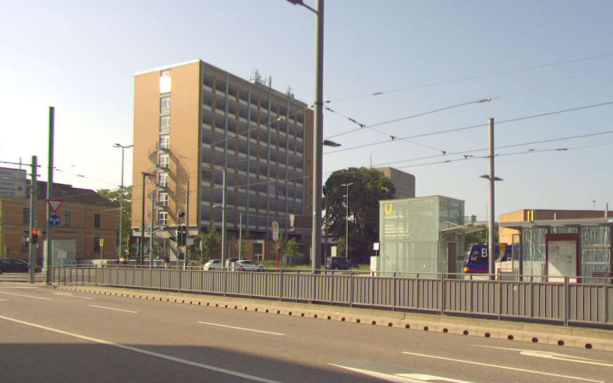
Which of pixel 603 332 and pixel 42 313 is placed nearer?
pixel 603 332

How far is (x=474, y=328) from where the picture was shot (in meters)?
10.8

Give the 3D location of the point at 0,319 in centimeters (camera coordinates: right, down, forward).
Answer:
(-683, 283, 1293)

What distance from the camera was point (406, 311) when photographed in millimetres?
13251

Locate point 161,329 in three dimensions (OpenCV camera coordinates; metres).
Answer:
(-2.89, 2.71, 11.20)

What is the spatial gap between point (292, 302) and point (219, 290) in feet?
11.4

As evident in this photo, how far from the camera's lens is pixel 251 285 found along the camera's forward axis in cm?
1718

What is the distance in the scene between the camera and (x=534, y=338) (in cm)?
979

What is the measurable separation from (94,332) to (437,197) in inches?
718

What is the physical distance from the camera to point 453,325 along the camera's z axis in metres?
11.5

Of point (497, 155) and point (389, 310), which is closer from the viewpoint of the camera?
point (389, 310)

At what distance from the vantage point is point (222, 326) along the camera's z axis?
12.2 meters

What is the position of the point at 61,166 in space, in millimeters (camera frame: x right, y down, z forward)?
(-13789, -1291, 33149)

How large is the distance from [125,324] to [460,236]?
18.9 metres

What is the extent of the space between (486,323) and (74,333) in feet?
26.4

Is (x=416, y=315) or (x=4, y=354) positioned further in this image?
(x=416, y=315)

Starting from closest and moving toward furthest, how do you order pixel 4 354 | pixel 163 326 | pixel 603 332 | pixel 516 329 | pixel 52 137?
pixel 4 354 → pixel 603 332 → pixel 516 329 → pixel 163 326 → pixel 52 137

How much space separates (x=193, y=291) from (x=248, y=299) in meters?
2.94

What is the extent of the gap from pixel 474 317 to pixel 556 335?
204cm

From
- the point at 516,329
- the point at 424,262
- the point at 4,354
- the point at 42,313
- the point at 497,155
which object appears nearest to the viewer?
the point at 4,354

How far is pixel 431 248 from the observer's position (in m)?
25.4

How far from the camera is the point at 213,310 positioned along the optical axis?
1688 cm

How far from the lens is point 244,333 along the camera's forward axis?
433 inches
